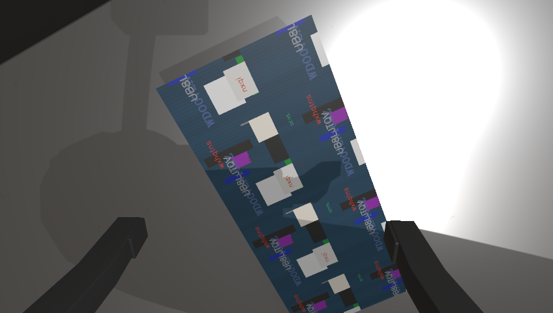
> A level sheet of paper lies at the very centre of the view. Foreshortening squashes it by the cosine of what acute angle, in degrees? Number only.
6
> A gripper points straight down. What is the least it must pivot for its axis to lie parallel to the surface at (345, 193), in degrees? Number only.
71
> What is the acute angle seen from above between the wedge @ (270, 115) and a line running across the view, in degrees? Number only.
66
